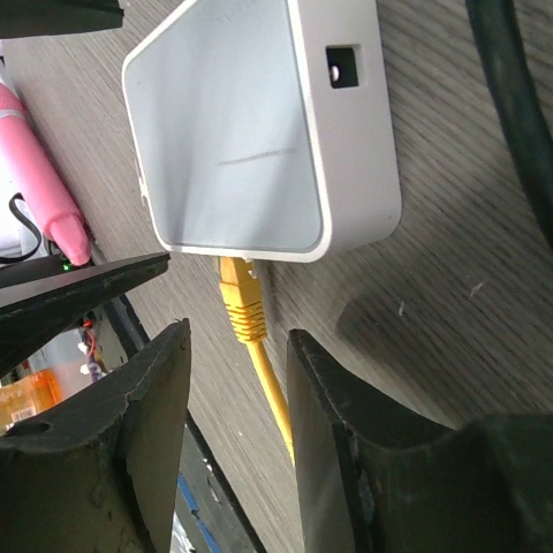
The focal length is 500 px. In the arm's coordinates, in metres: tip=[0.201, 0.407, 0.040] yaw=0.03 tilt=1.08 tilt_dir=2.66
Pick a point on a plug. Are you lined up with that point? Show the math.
Plug: pixel (242, 300)
Where the gripper would land, going straight down: (301, 313)
Error right in the picture ≈ -0.014 m
Error up in the picture ≈ 0.002 m
Picture right, in the arm's axes = (cos(yaw), sin(yaw)) = (cos(0.03), sin(0.03)) = (1.000, 0.030)
Picture up, in the arm's axes = (-sin(yaw), cos(yaw)) = (-0.030, 1.000)
Move = error right × picture right + error up × picture up = -0.014 × (1.000, 0.030) + 0.002 × (-0.030, 1.000) = (-0.014, 0.002) m
Target = tip + move = (0.201, 0.407) + (-0.014, 0.002) = (0.187, 0.409) m
Length of the move = √((-0.014)² + 0.002²) = 0.014 m
Lined up (within 0.02 m)? 0.014 < 0.02, so yes
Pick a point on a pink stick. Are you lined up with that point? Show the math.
Pink stick: pixel (29, 161)
Where the gripper would land, going straight down: (301, 313)
Error right in the picture ≈ -0.320 m
Error up in the picture ≈ -0.005 m (as if seen from straight overhead; perspective puts the point's pixel above the landing spot)
Picture right, in the arm's axes = (cos(yaw), sin(yaw)) = (cos(0.03), sin(0.03)) = (1.000, 0.030)
Picture up, in the arm's axes = (-sin(yaw), cos(yaw)) = (-0.030, 1.000)
Move = error right × picture right + error up × picture up = -0.320 × (1.000, 0.030) + (-0.005) × (-0.030, 1.000) = (-0.320, -0.015) m
Target = tip + move = (0.201, 0.407) + (-0.320, -0.015) = (-0.119, 0.392) m
Length of the move = √((-0.320)² + (-0.015)²) = 0.320 m
Lined up (within 0.02 m)? 0.320 ≥ 0.02, so no
